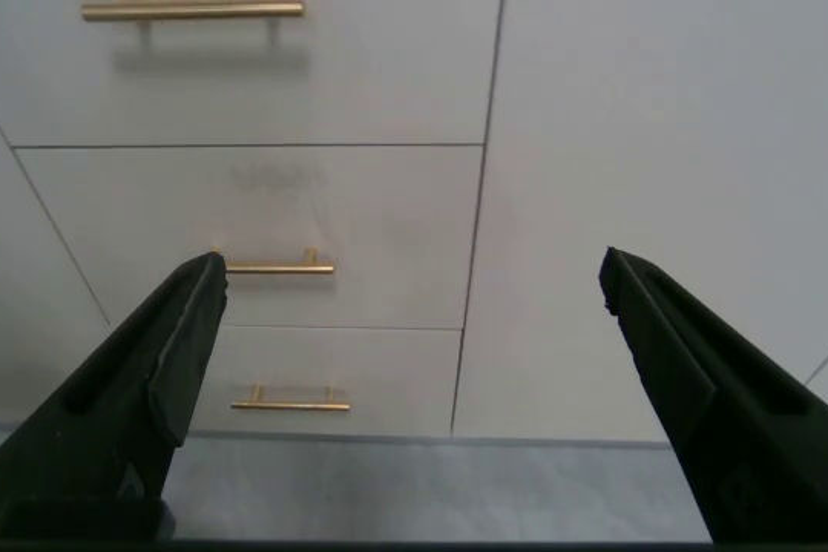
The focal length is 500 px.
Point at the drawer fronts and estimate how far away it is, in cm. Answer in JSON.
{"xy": [275, 230], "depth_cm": 49.0}
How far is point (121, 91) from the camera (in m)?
0.39
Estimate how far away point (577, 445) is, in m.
0.79
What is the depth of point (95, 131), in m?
0.42
